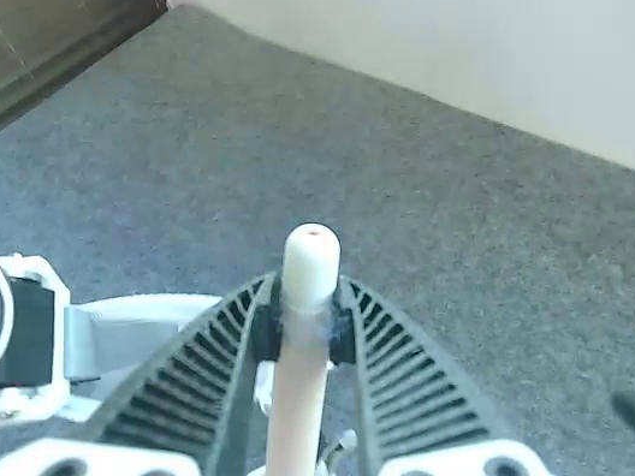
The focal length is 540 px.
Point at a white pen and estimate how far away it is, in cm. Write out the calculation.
Location: (302, 343)
Edge pixels: (281, 348), (329, 354)
Span in pixels = sqrt((329 - 281)^2 + (354 - 348)^2) = 48 px
True span: about 1.1 cm
Distance from the camera = focal length * true span / span in pixels = 540 * 1.1 / 48 = 12.4 cm
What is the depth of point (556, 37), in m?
0.42
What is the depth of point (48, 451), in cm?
7.1
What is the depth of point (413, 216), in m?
0.46
